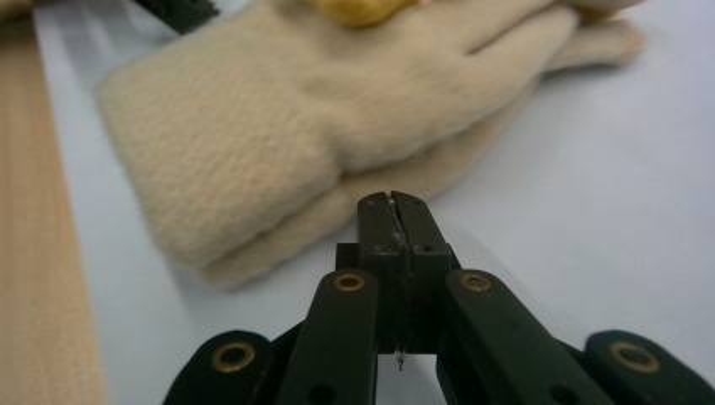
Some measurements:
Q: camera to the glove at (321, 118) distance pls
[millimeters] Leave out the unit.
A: 114
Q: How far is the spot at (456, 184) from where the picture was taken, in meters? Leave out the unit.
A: 0.139
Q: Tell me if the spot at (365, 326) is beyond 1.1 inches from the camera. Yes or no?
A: yes
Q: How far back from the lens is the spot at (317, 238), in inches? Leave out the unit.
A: 4.4
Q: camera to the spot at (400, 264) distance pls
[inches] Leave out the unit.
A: 3.1
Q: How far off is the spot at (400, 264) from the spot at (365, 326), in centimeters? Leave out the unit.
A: 2.1
